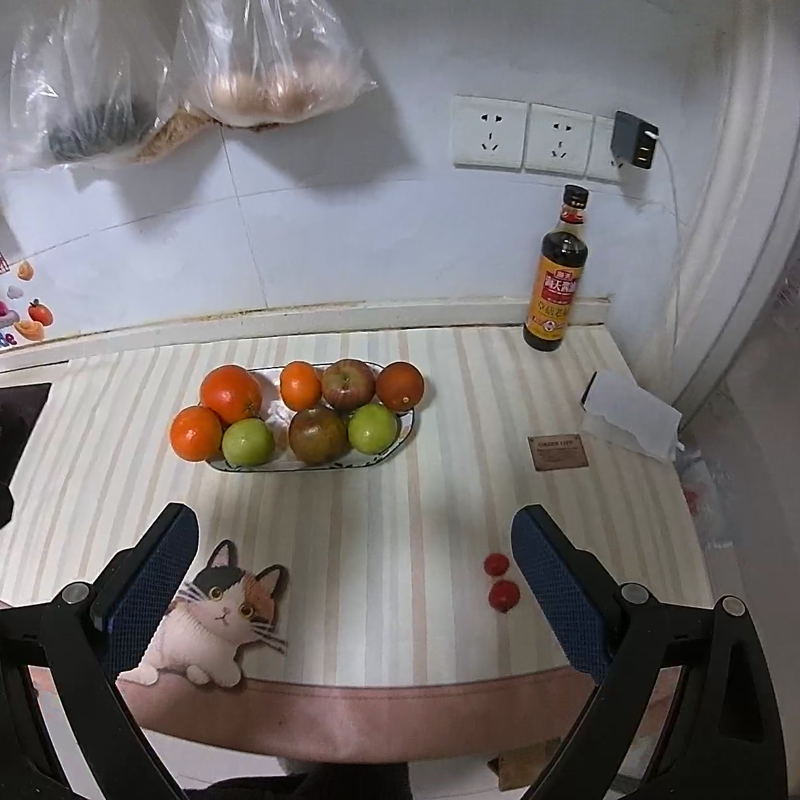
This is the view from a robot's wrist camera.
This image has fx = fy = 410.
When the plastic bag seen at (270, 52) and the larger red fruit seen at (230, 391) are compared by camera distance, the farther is the larger red fruit.
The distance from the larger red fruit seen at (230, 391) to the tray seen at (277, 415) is 7.7 centimetres.
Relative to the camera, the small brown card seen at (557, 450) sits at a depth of 44.4 centimetres.
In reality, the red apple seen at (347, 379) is 6.0 centimetres wide.
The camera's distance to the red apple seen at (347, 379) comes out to 45.6 centimetres.
